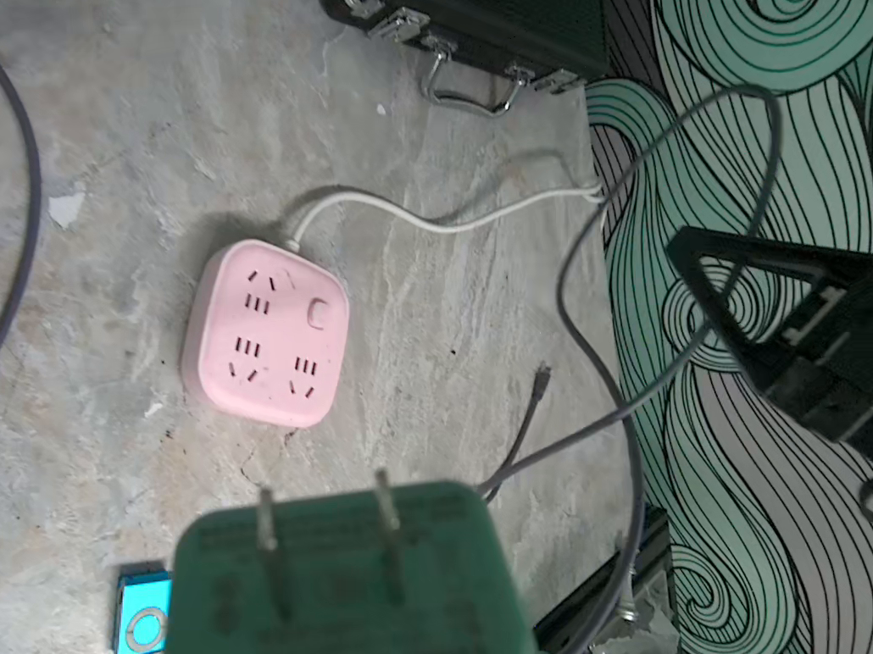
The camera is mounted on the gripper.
the pink power strip width (cm): 10.1
distance camera to the pink power strip (cm): 34.0
